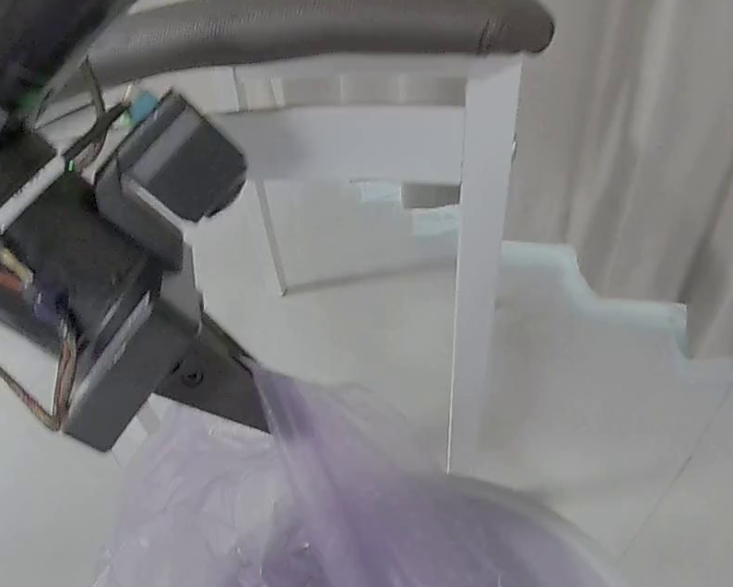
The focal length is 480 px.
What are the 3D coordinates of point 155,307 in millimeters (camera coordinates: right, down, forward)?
(-69, 2, 156)

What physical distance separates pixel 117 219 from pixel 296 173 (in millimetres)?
125

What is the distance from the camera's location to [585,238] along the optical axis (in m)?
0.760

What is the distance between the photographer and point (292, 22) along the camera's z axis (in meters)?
0.217

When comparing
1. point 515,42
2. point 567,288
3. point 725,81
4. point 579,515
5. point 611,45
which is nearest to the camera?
point 515,42

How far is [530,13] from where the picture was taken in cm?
20.2

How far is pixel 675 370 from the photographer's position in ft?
1.965

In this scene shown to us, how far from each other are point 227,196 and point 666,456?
55.4 centimetres

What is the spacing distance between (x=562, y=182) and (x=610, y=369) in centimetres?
34.4

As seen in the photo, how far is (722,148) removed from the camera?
54.8cm

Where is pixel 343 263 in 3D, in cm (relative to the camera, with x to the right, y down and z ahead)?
(-4.2, -5.4, 88.6)

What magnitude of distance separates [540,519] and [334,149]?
0.730 ft

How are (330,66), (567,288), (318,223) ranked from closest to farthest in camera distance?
(330,66) < (567,288) < (318,223)

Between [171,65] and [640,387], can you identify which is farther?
[640,387]

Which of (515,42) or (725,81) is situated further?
(725,81)

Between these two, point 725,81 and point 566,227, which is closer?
point 725,81

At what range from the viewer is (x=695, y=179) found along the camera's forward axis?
58.1 centimetres

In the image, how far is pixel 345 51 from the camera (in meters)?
0.219

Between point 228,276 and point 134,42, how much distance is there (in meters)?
0.682

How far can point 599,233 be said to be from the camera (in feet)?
2.261

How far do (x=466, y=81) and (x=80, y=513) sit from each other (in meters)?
0.601

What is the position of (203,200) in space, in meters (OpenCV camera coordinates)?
(-0.060, -0.035, 0.181)

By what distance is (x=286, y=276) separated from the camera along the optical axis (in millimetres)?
871
